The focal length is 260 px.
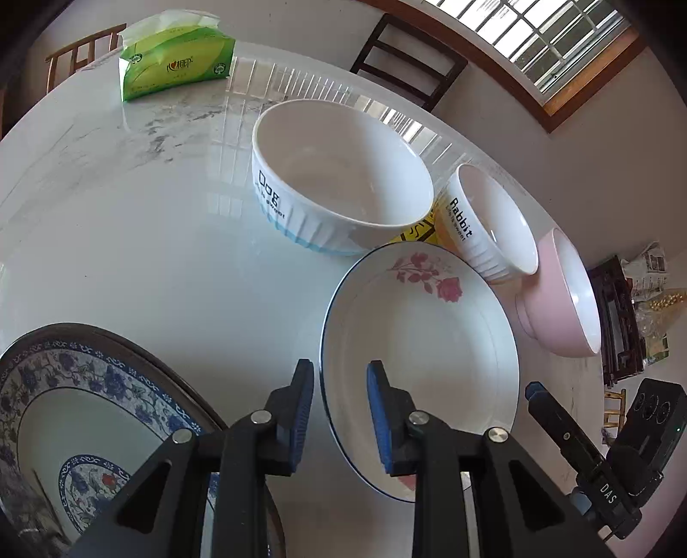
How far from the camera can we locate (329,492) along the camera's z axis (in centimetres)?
11.8

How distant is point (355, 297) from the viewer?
0.15m

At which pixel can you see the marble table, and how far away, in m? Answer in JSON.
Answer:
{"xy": [150, 240], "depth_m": 0.127}

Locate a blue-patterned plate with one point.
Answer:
(86, 407)

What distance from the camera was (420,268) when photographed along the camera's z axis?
0.18 metres

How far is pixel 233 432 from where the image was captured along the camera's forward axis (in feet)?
0.22

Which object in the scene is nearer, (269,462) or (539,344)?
(269,462)

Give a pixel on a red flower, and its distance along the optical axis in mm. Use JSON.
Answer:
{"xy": [449, 289], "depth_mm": 189}

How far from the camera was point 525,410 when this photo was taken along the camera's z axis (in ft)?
0.67

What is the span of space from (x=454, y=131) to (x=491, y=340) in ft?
1.36

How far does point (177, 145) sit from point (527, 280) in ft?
1.10

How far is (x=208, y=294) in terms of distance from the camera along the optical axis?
13.3 centimetres

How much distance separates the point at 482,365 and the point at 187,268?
218mm

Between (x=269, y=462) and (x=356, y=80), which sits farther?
(x=356, y=80)

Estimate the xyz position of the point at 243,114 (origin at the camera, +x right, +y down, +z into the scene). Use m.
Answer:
(-0.091, -0.173, 0.194)

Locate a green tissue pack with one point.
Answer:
(176, 59)

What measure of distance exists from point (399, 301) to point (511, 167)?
121.8 cm

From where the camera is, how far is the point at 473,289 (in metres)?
0.19

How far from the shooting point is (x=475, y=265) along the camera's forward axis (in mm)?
180

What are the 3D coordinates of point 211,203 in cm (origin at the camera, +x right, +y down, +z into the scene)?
(-8.5, -6.2, 15.2)

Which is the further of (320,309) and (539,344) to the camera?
(539,344)
